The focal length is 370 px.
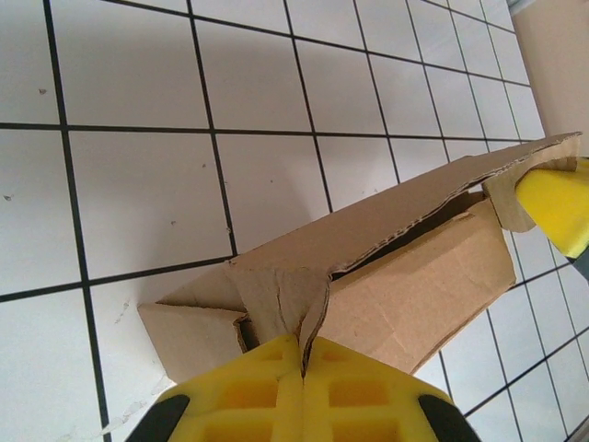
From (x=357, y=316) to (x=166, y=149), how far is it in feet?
0.647

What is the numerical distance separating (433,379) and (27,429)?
0.327 meters

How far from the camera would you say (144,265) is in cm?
23.8

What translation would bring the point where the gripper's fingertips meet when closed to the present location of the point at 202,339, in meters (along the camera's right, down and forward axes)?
(-0.039, 0.014, 0.058)

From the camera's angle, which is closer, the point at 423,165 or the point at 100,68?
the point at 100,68

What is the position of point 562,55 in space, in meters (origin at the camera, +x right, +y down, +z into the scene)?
(0.458, -0.283, 0.611)

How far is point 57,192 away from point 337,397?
0.221 meters

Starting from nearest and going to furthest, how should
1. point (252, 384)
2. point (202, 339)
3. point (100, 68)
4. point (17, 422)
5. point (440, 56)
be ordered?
point (252, 384), point (202, 339), point (17, 422), point (100, 68), point (440, 56)

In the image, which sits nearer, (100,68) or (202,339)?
(202,339)

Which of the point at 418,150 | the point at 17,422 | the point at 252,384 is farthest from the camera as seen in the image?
the point at 418,150

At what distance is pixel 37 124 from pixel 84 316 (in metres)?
0.121

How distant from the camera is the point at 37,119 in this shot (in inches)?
8.78

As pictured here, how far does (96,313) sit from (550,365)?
0.539m

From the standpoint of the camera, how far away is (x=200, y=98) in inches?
11.20

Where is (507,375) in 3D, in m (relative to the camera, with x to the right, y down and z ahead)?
(0.250, 0.177, 0.419)

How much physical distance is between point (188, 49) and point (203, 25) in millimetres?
30

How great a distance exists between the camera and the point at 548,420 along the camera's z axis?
443 millimetres

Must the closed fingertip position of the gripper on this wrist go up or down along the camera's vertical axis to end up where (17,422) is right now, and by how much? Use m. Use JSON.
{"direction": "down", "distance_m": 0.070}

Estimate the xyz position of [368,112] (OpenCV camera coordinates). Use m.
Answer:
(0.080, -0.117, 0.385)

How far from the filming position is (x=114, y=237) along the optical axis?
0.763ft

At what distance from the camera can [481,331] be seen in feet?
1.348

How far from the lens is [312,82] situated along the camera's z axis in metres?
0.351

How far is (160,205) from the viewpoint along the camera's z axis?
0.826 ft

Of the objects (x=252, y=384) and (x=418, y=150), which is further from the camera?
(x=418, y=150)

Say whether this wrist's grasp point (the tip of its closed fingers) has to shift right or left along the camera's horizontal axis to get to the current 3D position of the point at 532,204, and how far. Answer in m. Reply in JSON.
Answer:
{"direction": "right", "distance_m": 0.109}

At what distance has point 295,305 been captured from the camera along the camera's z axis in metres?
0.087

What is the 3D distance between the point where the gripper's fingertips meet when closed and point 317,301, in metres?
0.024
